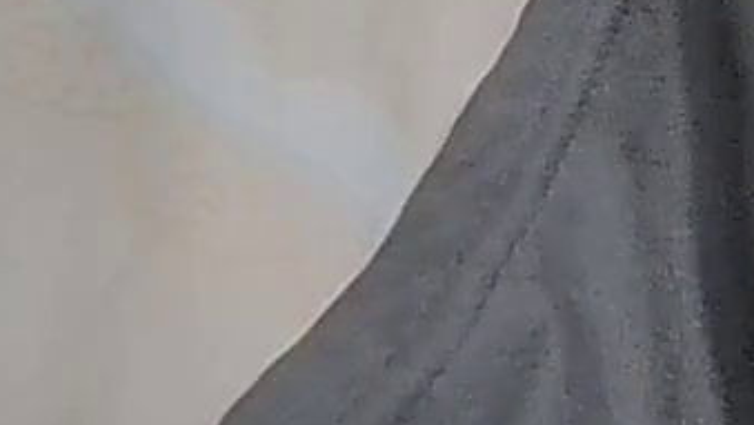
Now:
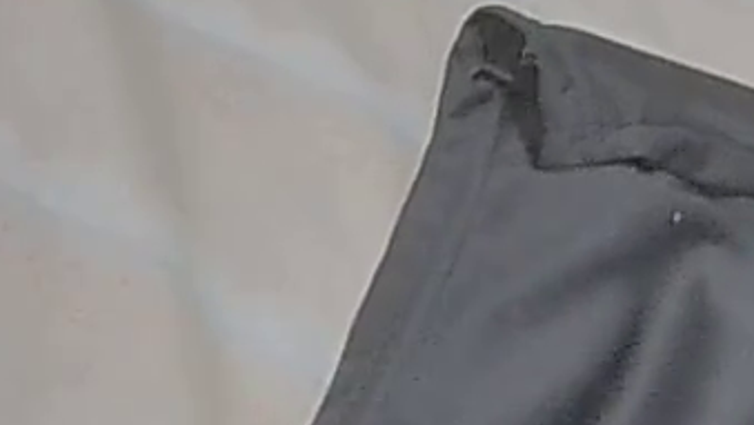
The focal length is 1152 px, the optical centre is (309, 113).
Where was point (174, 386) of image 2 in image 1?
out of view
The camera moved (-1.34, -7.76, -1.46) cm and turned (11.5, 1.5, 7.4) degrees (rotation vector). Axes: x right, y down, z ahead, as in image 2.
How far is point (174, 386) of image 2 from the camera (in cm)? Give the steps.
Same point in image 1: out of view, so can't triangulate
Depth by eye ≈ 21.5 cm
